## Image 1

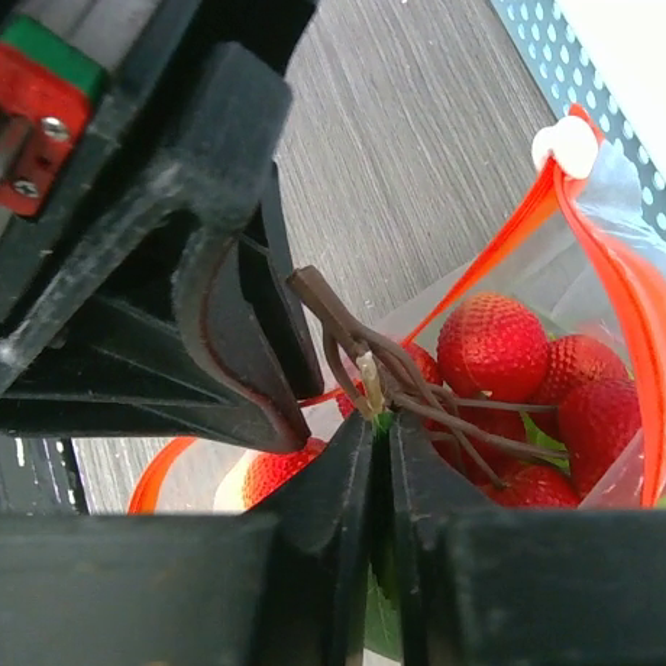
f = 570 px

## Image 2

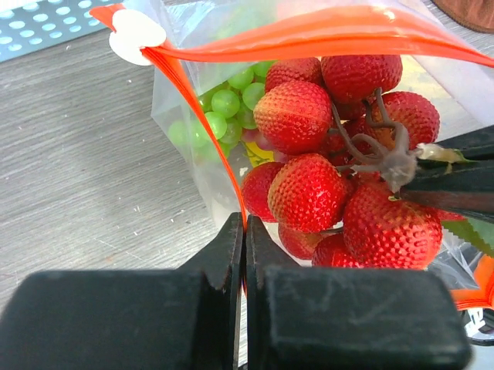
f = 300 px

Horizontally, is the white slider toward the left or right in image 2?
left

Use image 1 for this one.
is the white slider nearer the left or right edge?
right

